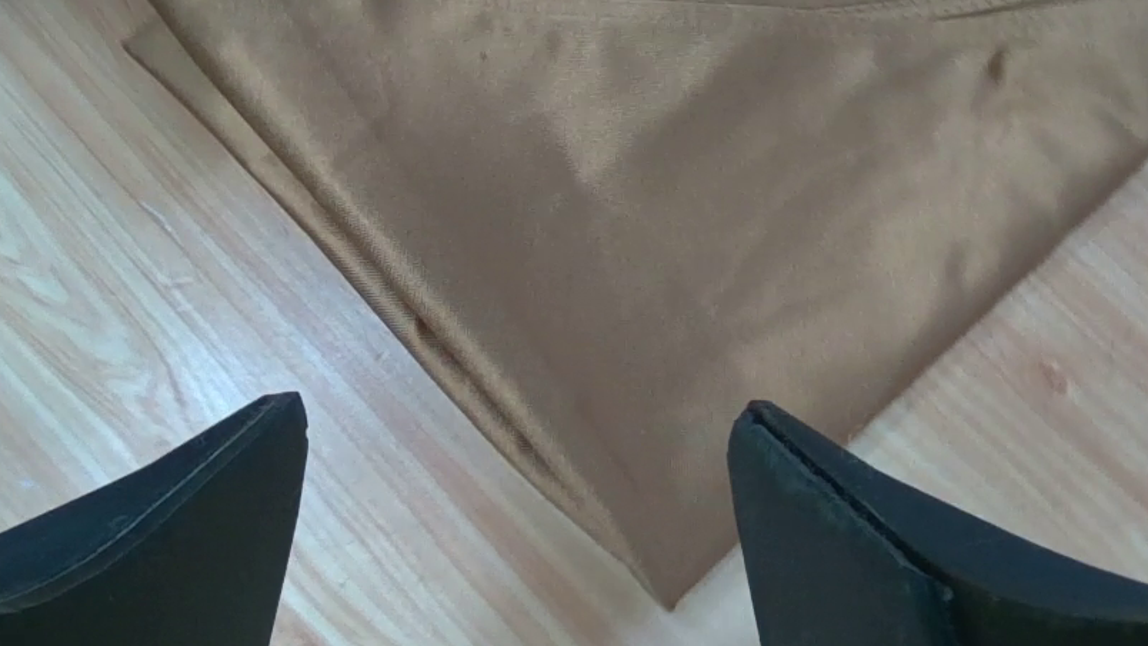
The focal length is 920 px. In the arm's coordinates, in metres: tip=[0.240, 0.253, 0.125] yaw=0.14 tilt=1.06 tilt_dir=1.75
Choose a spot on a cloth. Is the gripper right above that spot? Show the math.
Cloth: at (681, 82)
Spot straight below the gripper: (544, 447)
Gap right in the image: about 0.040 m
Gap up in the image: about 0.104 m
Image right, in the arm's axes = (cos(yaw), sin(yaw)) = (cos(0.14), sin(0.14)) = (0.990, 0.140)
Image up, in the arm's axes = (-sin(yaw), cos(yaw)) = (-0.140, 0.990)
Move = gap right * image right + gap up * image up = 0.040 * (0.990, 0.140) + 0.104 * (-0.140, 0.990) = (0.025, 0.109) m
Goal = tip + move = (0.240, 0.253) + (0.025, 0.109) = (0.265, 0.362) m
Distance to move = sqrt(0.025^2 + 0.109^2) = 0.112 m
Lined up (within 0.02 m)? 0.112 >= 0.02, so no
